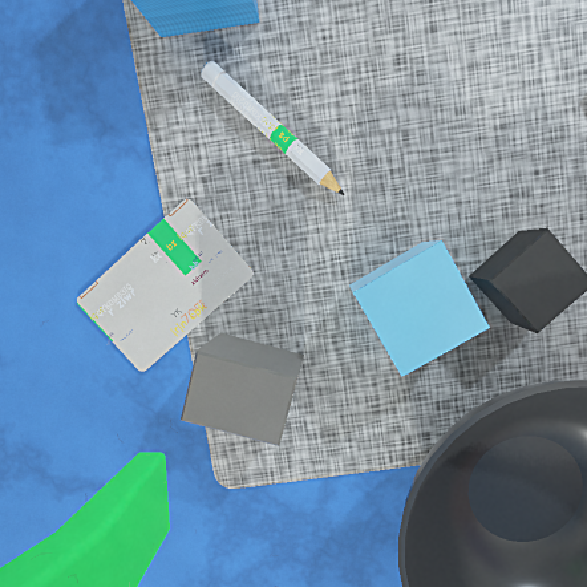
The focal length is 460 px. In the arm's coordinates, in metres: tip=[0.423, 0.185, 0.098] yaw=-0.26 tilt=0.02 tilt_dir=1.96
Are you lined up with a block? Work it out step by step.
Block: pixel (419, 306)
Going straight down, the gripper lands at: (351, 342)
Offset right in the image ≈ 0.028 m
Offset up in the image ≈ 0.026 m
Image right, in the arm's axes = (cos(yaw), sin(yaw)) = (cos(-0.26), sin(-0.26)) = (0.966, -0.257)
Image up, in the arm's axes = (-sin(yaw), cos(yaw)) = (0.257, 0.966)
Move = offset right * image right + offset up * image up = 0.028 * (0.966, -0.257) + 0.026 * (0.257, 0.966) = (0.034, 0.018) m
Target = tip + move = (0.423, 0.185) + (0.034, 0.018) = (0.457, 0.203) m
Distance to move = sqrt(0.034^2 + 0.018^2) = 0.038 m
Lined up (within 0.02 m)? 0.038 >= 0.02, so no
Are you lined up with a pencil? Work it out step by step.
Pencil: pixel (268, 125)
Going straight down, the gripper lands at: (351, 342)
Offset right in the image ≈ -0.042 m
Offset up in the image ≈ 0.112 m
Image right, in the arm's axes = (cos(yaw), sin(yaw)) = (cos(-0.26), sin(-0.26)) = (0.966, -0.257)
Image up, in the arm's axes = (-sin(yaw), cos(yaw)) = (0.257, 0.966)
Move = offset right * image right + offset up * image up = -0.042 * (0.966, -0.257) + 0.112 * (0.257, 0.966) = (-0.012, 0.119) m
Target = tip + move = (0.423, 0.185) + (-0.012, 0.119) = (0.411, 0.304) m
Distance to move = sqrt((-0.012)^2 + 0.119^2) = 0.120 m
Lined up (within 0.02 m)? 0.120 >= 0.02, so no
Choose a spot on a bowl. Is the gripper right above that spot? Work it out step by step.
Bowl: pixel (535, 513)
Going straight down, the gripper lands at: (351, 342)
Offset right in the image ≈ 0.106 m
Offset up in the image ≈ -0.098 m
Image right, in the arm's axes = (cos(yaw), sin(yaw)) = (cos(-0.26), sin(-0.26)) = (0.966, -0.257)
Image up, in the arm's axes = (-sin(yaw), cos(yaw)) = (0.257, 0.966)
Move = offset right * image right + offset up * image up = 0.106 * (0.966, -0.257) + (-0.098) * (0.257, 0.966) = (0.077, -0.122) m
Target = tip + move = (0.423, 0.185) + (0.077, -0.122) = (0.500, 0.063) m
Distance to move = sqrt(0.077^2 + (-0.122)^2) = 0.144 m
Lined up (within 0.02 m)? 0.144 >= 0.02, so no
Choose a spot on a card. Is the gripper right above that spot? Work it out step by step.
Card: pixel (165, 286)
Going straight down, the gripper lands at: (351, 342)
Offset right in the image ≈ -0.102 m
Offset up in the image ≈ 0.031 m
Image right, in the arm's axes = (cos(yaw), sin(yaw)) = (cos(-0.26), sin(-0.26)) = (0.966, -0.257)
Image up, in the arm's axes = (-sin(yaw), cos(yaw)) = (0.257, 0.966)
Move = offset right * image right + offset up * image up = -0.102 * (0.966, -0.257) + 0.031 * (0.257, 0.966) = (-0.091, 0.056) m
Target = tip + move = (0.423, 0.185) + (-0.091, 0.056) = (0.332, 0.241) m
Distance to move = sqrt((-0.091)^2 + 0.056^2) = 0.107 m
Lined up (within 0.02 m)? 0.107 >= 0.02, so no
